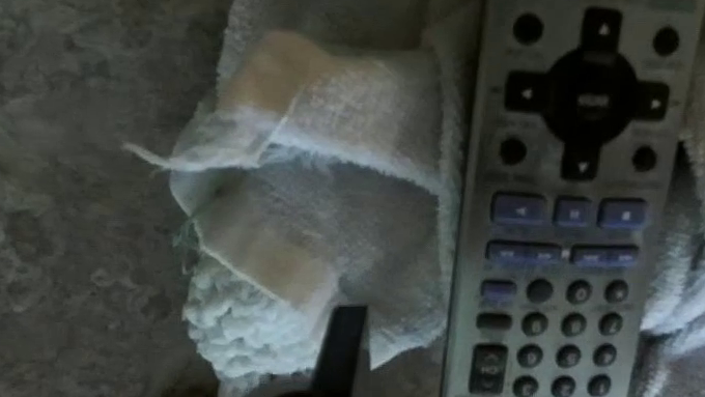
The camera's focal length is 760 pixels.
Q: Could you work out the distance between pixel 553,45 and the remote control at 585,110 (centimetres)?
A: Around 1.6 cm.
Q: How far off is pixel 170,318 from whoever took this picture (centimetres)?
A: Somewhere near 25.0 cm.
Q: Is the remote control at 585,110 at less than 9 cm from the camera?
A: no
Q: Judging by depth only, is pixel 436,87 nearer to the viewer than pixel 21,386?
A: yes
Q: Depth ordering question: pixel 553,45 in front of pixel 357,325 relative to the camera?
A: no
